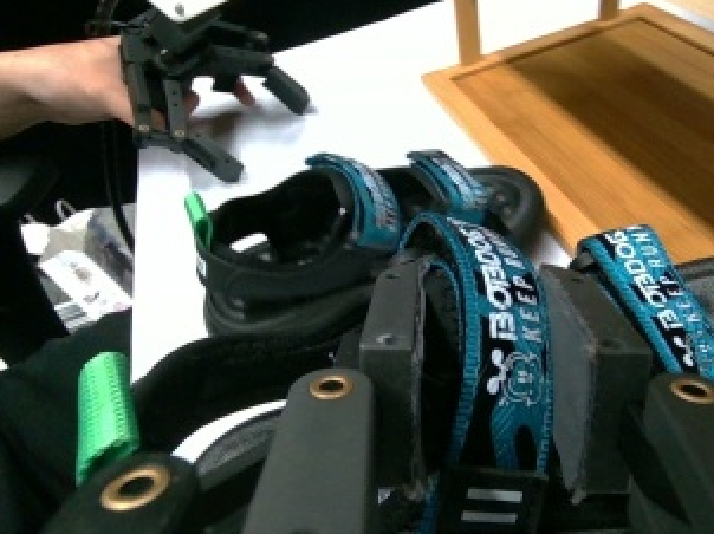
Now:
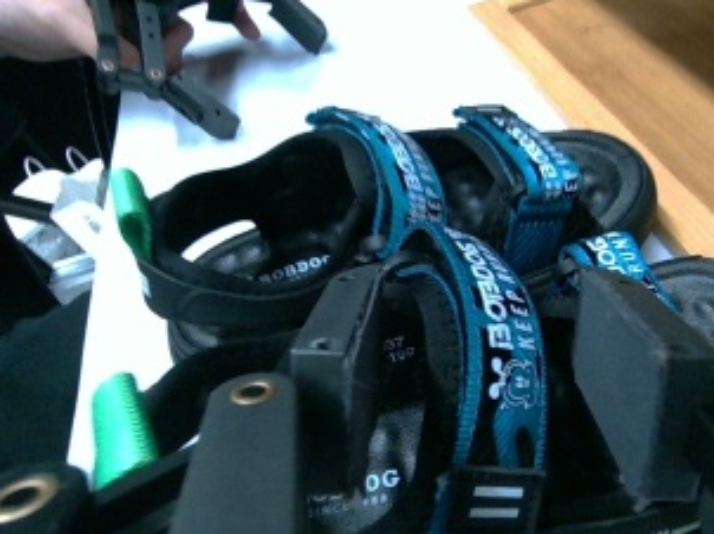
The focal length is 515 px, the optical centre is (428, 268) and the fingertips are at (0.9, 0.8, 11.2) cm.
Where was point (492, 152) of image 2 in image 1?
[432, 181]
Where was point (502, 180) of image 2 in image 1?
[438, 199]
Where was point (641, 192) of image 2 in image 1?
[533, 205]
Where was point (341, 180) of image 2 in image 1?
[329, 203]
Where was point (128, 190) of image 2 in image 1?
[198, 204]
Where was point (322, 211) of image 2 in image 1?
[314, 228]
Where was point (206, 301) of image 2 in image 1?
[245, 277]
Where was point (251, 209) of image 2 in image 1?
[266, 225]
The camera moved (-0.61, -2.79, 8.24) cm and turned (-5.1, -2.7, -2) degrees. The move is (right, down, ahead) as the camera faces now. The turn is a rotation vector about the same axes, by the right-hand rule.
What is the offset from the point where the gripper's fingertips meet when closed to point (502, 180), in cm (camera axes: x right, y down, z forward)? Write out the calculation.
Match in image 1: (438, 199)
Lens distortion: small
With the camera's turn undone = (438, 199) rotated by (5.1, 2.7, 2) degrees = (466, 152)
Shift in x = 466 - 502 = -36 px
Pixels from centre = 466 - 428 = 38 px
Depth = (focal length * move right - pixels from centre * move ahead) / shift = (515 * (-0.61) - 38 * 8.24) / (-36) = (-314.15 - 313.12) / (-36) = -627.27 / (-36) = 17.4 cm
Right of the camera = (x - centre x) * depth / focal length = (502 - 428) * 17.4 / 515 = 2.5 cm
Down from the camera = (y - centre y) * depth / focal length = (180 - 268) * 17.4 / 515 = -3.0 cm
From the fingertips = (right, down, depth) - fingertips = (2.5, -3.0, 17.4) - (0.9, 0.8, 11.2) = (1.6, -3.8, 6.2) cm
Between the fingers? no
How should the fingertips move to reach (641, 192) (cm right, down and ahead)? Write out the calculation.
Match in image 1: (533, 205)
Lens distortion: small
With the camera's turn undone = (533, 205) rotated by (5.1, 2.7, 2) degrees = (563, 161)
Shift in x = 563 - 641 = -78 px
Pixels from centre = 563 - 428 = 135 px
Depth = (focal length * move right - pixels from centre * move ahead) / shift = (515 * (-0.61) - 135 * 8.24) / (-78) = (-314.15 - 1112.4) / (-78) = -1426.55 / (-78) = 18.3 cm
Right of the camera = (x - centre x) * depth / focal length = (641 - 428) * 18.3 / 515 = 7.6 cm
Down from the camera = (y - centre y) * depth / focal length = (192 - 268) * 18.3 / 515 = -2.7 cm
From the fingertips = (right, down, depth) - fingertips = (7.6, -2.7, 18.3) - (0.9, 0.8, 11.2) = (6.7, -3.5, 7.1) cm
Between the fingers? no
